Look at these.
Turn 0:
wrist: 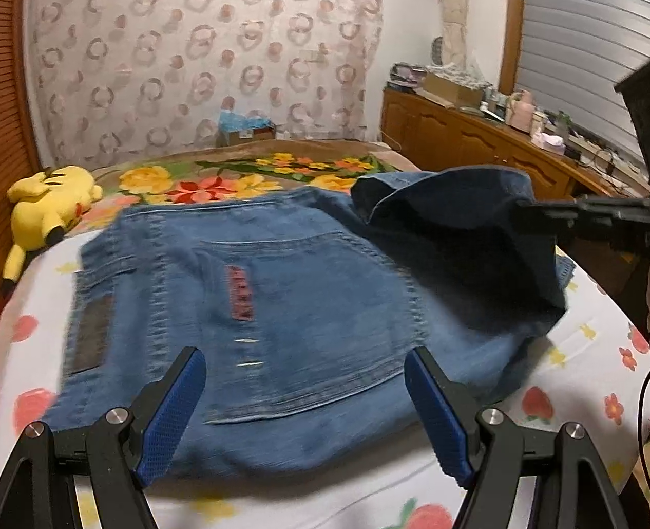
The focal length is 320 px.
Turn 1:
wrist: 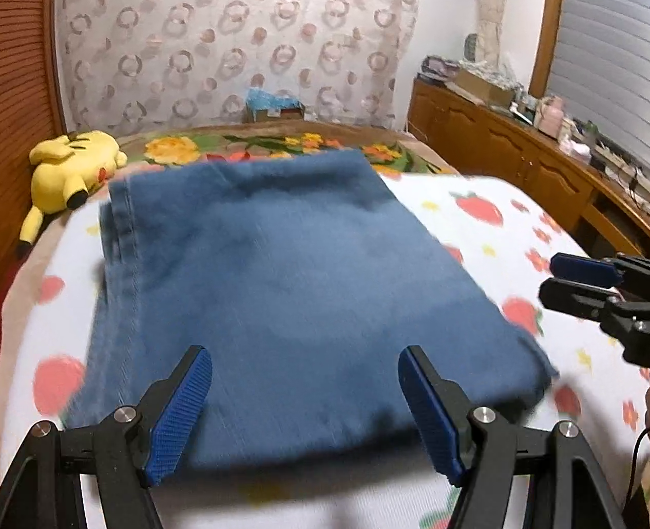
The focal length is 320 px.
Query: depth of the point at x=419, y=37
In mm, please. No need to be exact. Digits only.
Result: 1691
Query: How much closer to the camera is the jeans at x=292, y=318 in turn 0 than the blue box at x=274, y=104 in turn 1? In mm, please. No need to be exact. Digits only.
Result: 1460
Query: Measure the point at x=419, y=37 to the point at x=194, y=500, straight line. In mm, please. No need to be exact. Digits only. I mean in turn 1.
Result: 2408
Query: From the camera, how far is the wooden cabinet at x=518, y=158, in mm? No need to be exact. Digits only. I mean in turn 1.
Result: 1286
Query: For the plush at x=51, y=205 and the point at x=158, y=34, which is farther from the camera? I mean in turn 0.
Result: point at x=158, y=34
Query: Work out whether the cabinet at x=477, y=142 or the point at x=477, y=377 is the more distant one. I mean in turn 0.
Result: cabinet at x=477, y=142
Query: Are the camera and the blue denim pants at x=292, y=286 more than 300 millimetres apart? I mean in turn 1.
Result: nope
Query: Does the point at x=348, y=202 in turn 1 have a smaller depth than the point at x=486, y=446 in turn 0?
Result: nope
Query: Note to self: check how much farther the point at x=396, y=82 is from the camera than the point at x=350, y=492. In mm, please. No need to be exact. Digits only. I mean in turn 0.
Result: 1743
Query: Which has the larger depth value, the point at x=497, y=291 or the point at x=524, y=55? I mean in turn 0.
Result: point at x=524, y=55
